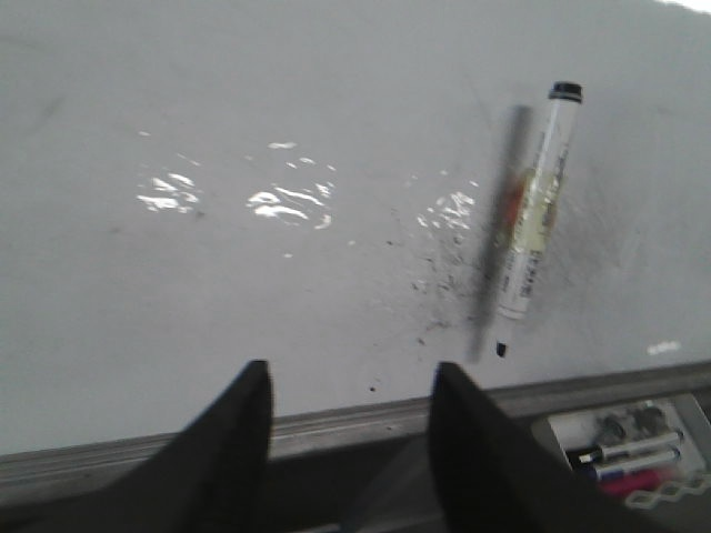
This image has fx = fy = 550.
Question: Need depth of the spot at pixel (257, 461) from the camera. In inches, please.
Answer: About 3.6 in

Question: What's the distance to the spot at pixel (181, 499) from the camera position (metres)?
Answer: About 0.065 m

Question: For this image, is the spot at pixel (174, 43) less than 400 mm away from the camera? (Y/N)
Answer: Y

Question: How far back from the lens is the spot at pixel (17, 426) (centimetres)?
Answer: About 20.4 cm

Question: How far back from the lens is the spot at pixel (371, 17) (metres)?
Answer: About 0.238 m

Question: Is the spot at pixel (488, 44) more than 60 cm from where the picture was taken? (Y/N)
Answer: N

